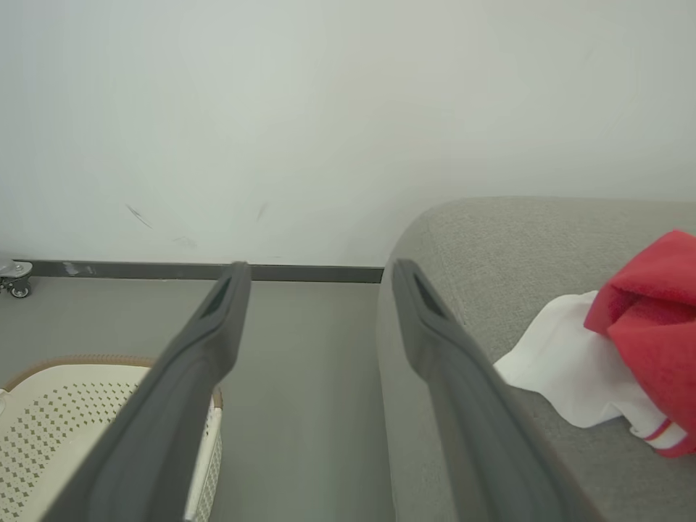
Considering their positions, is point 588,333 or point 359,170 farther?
point 359,170

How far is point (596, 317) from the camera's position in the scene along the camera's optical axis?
23.1 cm

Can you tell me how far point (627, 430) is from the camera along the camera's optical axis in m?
0.213

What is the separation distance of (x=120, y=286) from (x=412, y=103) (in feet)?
2.322

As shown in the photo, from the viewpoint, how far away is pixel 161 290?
75.3 centimetres

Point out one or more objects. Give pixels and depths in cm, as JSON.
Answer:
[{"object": "clothing", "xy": [679, 341], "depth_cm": 16.2}, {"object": "seat", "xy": [526, 254], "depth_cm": 33.9}, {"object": "basket", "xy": [48, 442], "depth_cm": 43.8}]

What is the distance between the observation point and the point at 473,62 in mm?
539

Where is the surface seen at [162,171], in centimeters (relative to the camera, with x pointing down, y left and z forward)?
(-16.4, 33.7, 61.4)

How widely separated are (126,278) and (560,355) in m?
0.830

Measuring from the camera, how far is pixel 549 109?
59.2 centimetres

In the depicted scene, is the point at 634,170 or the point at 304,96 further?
the point at 634,170

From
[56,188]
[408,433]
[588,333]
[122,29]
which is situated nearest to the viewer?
[588,333]

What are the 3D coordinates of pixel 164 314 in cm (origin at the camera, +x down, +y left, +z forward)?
(11.1, 38.0, 69.9)

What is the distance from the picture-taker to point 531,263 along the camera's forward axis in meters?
0.328

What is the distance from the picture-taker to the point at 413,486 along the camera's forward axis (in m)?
0.302

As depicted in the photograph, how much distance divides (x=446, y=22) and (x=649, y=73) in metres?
0.319

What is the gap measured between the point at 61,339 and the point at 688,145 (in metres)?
1.173

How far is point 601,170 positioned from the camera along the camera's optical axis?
66.6 cm
